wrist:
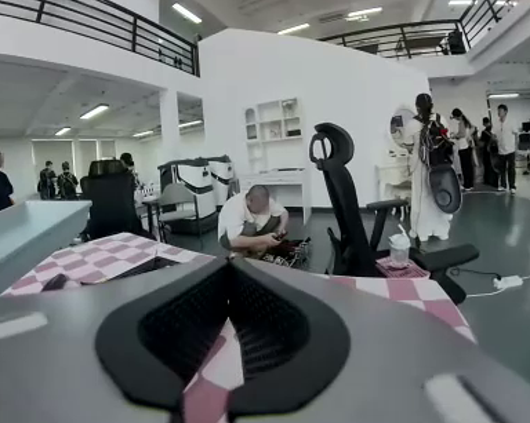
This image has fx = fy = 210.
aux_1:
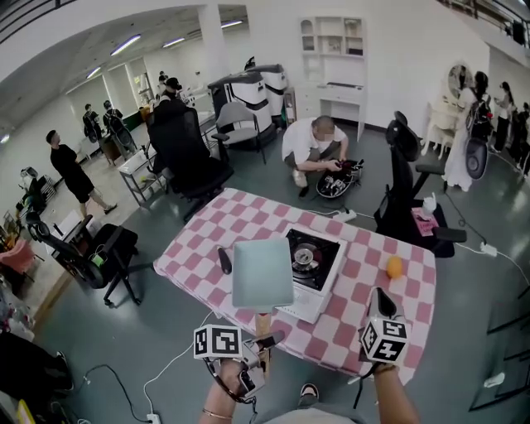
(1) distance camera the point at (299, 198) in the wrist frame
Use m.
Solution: 3.61 meters.
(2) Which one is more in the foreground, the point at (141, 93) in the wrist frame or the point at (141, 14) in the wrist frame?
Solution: The point at (141, 14) in the wrist frame.
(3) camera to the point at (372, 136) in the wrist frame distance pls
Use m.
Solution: 2.90 meters.
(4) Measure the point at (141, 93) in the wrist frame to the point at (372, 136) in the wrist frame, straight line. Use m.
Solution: 4.45 meters.
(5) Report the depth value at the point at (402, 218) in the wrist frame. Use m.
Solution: 2.82 meters.
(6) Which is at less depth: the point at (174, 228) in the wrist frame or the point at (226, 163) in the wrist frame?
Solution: The point at (174, 228) in the wrist frame.
